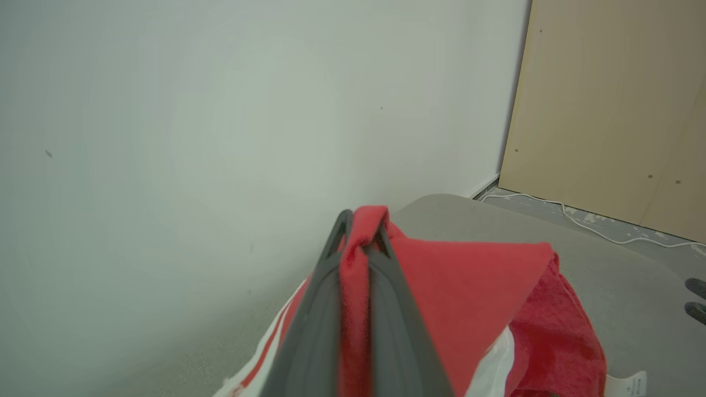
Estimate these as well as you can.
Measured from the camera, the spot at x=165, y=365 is 29 centimeters away.
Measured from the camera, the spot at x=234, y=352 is 30 centimeters away.
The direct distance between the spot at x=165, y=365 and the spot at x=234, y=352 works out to 8 centimeters.
